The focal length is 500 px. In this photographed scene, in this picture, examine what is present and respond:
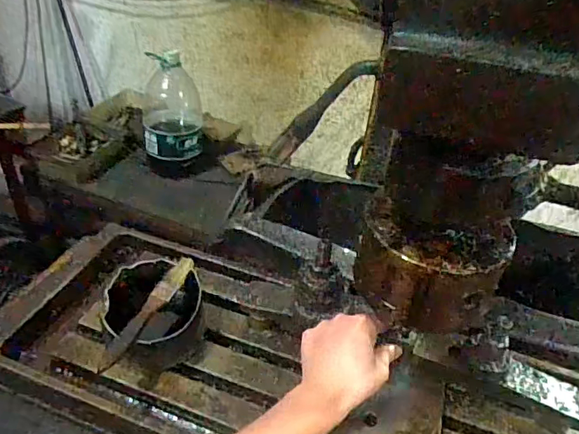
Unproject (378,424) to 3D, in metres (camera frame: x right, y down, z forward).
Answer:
(0.082, 0.193, 0.462)

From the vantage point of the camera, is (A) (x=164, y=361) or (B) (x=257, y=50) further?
(B) (x=257, y=50)

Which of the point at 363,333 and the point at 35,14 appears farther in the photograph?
the point at 35,14

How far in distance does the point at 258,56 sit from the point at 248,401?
144.9 cm

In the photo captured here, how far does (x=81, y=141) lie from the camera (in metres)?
1.627

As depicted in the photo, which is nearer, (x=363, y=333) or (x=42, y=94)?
(x=363, y=333)

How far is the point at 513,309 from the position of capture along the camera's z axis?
0.576 metres

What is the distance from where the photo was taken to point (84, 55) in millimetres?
2032

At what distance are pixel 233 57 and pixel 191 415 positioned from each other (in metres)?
1.519

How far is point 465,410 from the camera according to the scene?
0.500m

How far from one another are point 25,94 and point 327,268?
1.901m

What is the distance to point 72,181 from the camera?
1.517m

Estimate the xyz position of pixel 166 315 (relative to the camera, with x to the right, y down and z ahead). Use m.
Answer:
(-0.128, 0.101, 0.514)

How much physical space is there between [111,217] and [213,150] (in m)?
0.399

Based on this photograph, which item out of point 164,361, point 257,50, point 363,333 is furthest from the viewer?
point 257,50

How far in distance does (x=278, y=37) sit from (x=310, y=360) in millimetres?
1394

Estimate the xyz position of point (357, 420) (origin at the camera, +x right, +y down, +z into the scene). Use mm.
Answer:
(63, 190, 462)

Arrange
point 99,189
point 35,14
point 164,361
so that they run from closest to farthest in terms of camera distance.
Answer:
point 164,361 < point 99,189 < point 35,14

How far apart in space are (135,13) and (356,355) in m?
1.747

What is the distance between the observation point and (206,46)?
1.798m

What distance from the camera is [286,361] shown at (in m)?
0.536

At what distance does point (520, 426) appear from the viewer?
1.594ft

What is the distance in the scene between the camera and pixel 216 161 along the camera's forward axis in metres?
1.689
